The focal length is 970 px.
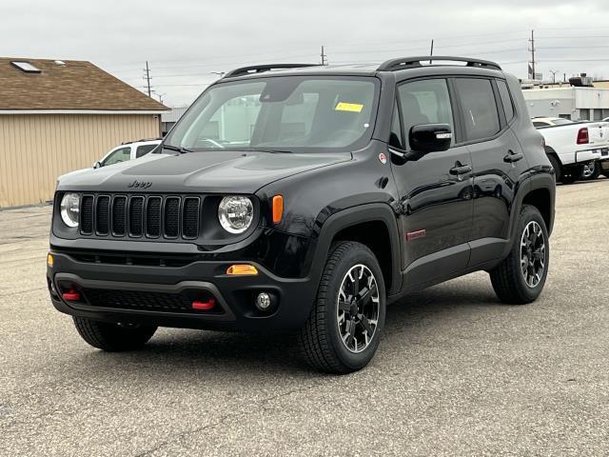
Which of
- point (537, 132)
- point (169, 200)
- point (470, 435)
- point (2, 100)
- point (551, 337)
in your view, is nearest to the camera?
point (470, 435)

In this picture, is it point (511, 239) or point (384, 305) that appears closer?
point (384, 305)

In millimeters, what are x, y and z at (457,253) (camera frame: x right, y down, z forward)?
(1082, 179, 6891)

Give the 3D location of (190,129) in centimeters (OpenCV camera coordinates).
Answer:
(-81, -71, 694)

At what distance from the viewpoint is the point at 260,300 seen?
5.34 meters

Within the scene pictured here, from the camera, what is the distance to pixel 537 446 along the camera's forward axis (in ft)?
14.5

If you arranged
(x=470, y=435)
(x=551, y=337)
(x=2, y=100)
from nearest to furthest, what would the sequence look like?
(x=470, y=435) → (x=551, y=337) → (x=2, y=100)

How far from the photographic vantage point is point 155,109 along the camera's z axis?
104ft

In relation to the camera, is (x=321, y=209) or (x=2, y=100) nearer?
(x=321, y=209)

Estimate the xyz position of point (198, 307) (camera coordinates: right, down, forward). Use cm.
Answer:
(-59, 43, 538)

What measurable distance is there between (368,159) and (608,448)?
2.40 m

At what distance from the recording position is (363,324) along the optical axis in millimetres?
5863

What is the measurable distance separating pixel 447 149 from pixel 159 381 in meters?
2.49

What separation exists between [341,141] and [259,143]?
58cm

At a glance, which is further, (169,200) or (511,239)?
(511,239)

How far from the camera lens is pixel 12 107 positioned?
90.0ft

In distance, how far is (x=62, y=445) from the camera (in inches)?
181

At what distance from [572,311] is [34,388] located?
13.6ft

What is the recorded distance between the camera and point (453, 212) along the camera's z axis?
6.82 meters

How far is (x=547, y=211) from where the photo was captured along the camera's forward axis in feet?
27.7

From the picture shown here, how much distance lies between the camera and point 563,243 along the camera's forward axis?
11961mm

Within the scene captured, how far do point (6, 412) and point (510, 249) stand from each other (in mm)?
4144

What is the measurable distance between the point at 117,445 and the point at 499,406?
1.96 meters
